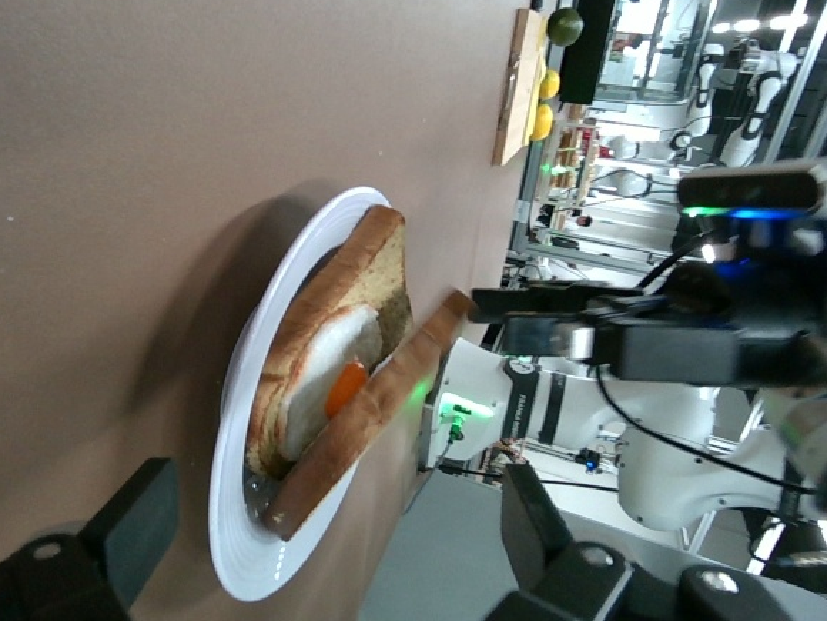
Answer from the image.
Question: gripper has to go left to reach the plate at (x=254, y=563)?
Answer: Yep.

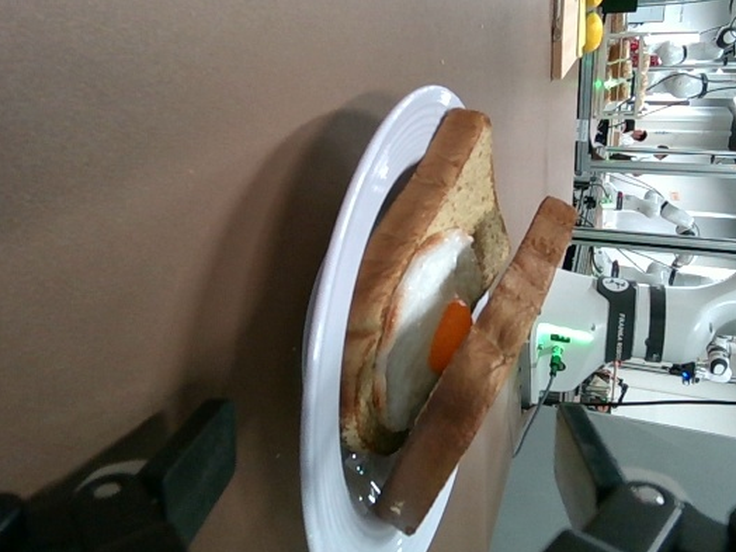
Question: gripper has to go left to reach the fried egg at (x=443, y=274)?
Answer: Nope.

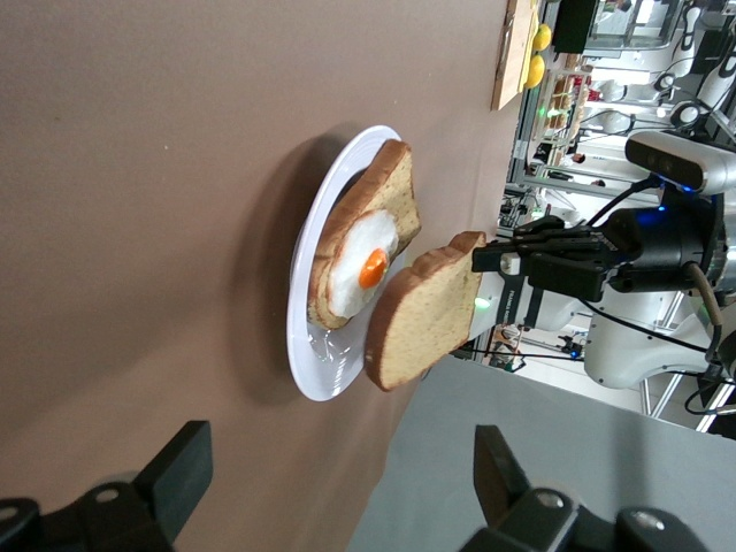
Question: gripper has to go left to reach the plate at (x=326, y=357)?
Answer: Yep.

